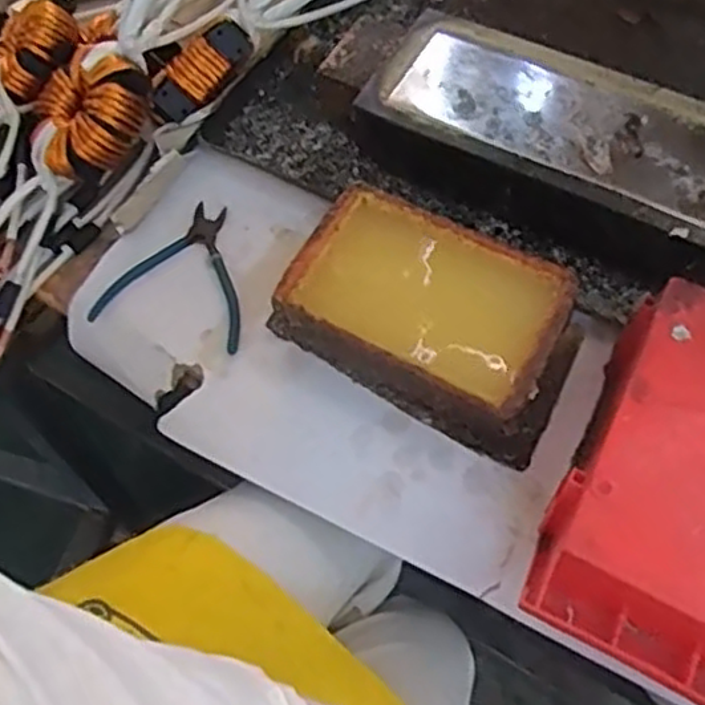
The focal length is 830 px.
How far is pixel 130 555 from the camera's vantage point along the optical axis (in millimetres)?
634

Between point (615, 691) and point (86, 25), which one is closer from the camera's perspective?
point (86, 25)

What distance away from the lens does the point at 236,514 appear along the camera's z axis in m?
0.669

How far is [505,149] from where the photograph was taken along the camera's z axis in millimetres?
665

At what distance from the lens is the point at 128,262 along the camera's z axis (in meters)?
0.716

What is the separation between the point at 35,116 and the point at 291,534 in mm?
444

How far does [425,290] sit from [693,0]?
497mm

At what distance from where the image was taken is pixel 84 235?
76.3cm

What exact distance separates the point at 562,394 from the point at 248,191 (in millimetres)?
326

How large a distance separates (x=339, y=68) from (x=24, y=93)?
1.003 ft

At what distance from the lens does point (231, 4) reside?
0.757 metres

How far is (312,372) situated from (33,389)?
846 millimetres

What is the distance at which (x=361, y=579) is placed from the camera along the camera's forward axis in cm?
68.9

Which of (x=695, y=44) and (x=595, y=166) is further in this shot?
(x=695, y=44)

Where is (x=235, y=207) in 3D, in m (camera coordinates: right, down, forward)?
(-0.106, -0.132, 0.739)

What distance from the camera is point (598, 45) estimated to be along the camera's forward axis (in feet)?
2.632

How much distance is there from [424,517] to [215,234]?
0.306 meters

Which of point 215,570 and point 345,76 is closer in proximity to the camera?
point 215,570

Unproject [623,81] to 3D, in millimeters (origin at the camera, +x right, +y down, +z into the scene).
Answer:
(233, -233, 684)

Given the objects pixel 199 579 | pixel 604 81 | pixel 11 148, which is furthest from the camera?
pixel 11 148

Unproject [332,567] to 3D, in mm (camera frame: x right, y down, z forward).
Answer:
(-16, 163, 668)

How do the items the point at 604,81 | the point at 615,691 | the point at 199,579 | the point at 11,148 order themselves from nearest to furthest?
the point at 199,579
the point at 604,81
the point at 11,148
the point at 615,691

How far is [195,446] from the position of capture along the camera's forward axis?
2.163ft
